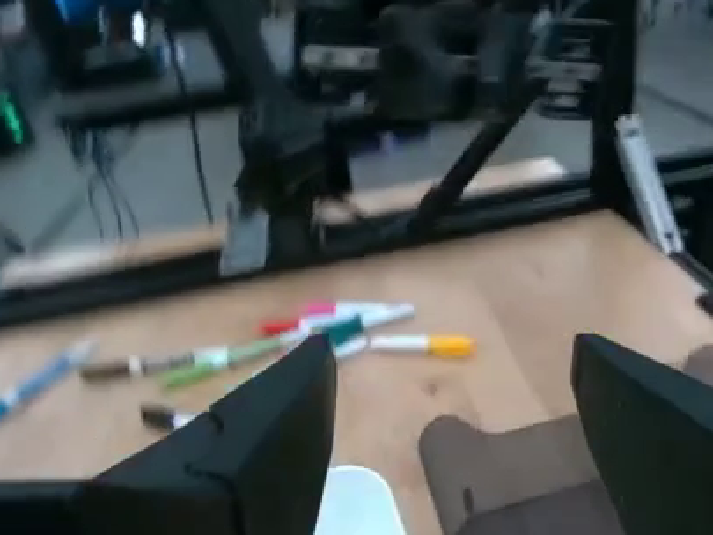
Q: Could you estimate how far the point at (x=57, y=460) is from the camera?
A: approx. 448 millimetres
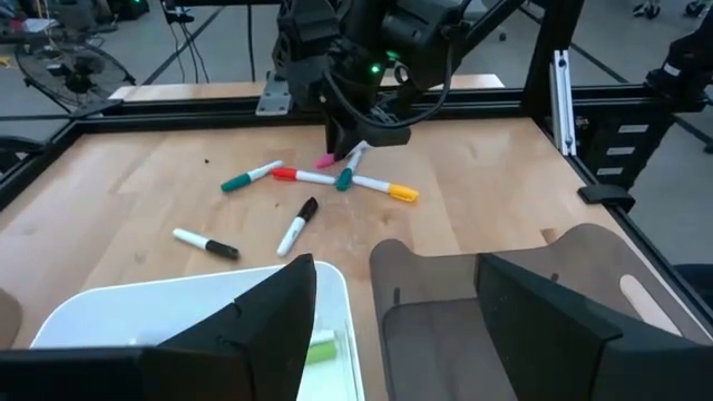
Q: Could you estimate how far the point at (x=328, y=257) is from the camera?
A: approx. 370 millimetres
